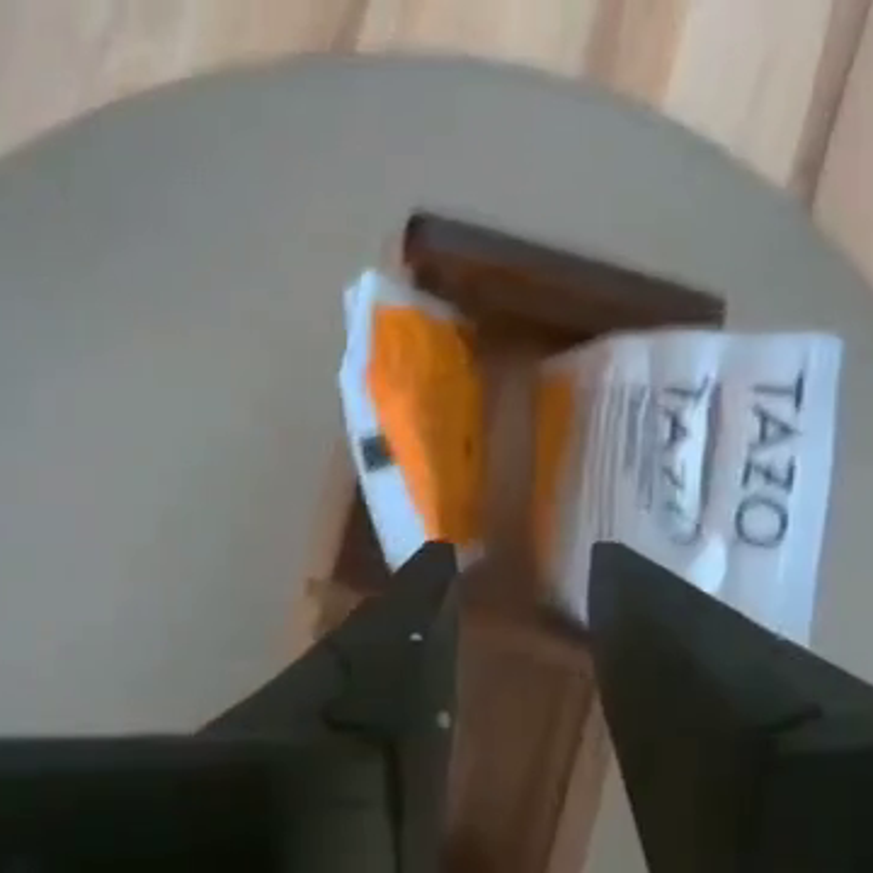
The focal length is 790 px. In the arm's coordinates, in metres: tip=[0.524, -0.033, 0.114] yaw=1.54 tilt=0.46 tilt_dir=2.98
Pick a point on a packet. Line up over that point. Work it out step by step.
Packet: pixel (687, 413)
Where the gripper would land: (467, 546)
Error right in the image ≈ 0.036 m
Error up in the image ≈ 0.027 m
Image right, in the arm's axes = (cos(yaw), sin(yaw)) = (cos(1.54), sin(1.54)) = (0.031, 1.000)
Image up, in the arm's axes = (-sin(yaw), cos(yaw)) = (-1.000, 0.031)
Move = error right · image right + error up · image up = 0.036 · (0.031, 1.000) + 0.027 · (-1.000, 0.031) = (-0.026, 0.037) m
Target = tip + move = (0.524, -0.033) + (-0.026, 0.037) = (0.498, 0.004) m
Length of the move = √((-0.026)² + 0.037²) = 0.045 m
Lined up already (within 0.02 m)? 0.045 ≥ 0.02, so no
